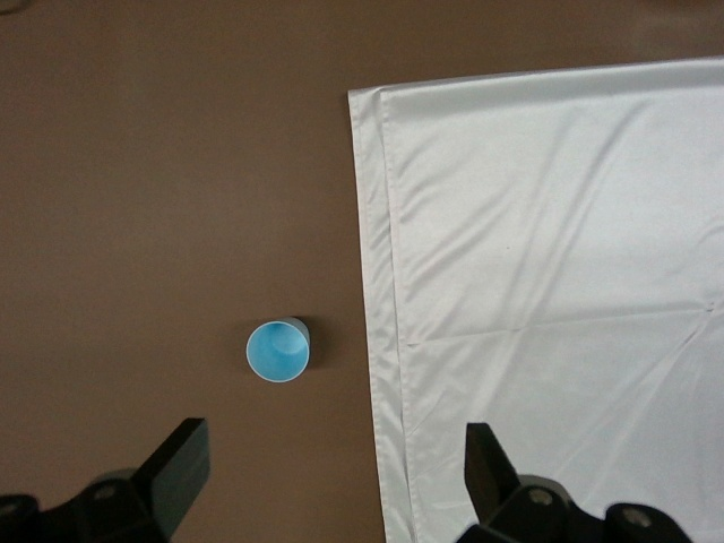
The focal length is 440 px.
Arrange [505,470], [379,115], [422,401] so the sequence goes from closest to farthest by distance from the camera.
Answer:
[505,470], [379,115], [422,401]

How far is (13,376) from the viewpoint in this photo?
0.618 metres

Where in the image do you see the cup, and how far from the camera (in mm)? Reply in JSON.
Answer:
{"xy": [278, 351], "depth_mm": 617}

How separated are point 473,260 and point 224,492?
19.32 inches

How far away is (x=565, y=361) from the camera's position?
616mm

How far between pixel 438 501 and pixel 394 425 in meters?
0.133

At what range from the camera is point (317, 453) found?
632mm

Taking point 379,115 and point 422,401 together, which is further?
point 422,401

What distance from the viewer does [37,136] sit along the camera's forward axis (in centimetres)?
58.9

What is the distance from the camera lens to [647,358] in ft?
2.019

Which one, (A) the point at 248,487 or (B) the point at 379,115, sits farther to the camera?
(A) the point at 248,487

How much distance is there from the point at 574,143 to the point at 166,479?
0.622 metres

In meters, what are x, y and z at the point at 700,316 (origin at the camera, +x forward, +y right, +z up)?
(0.609, 0.470, -0.056)

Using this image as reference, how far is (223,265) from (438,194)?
1.020 feet

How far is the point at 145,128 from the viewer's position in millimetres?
588

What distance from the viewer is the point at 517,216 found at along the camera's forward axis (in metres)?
0.597

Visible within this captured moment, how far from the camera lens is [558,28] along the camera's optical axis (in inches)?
22.65

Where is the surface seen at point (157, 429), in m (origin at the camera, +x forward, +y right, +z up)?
(0.628, -0.299, -0.220)
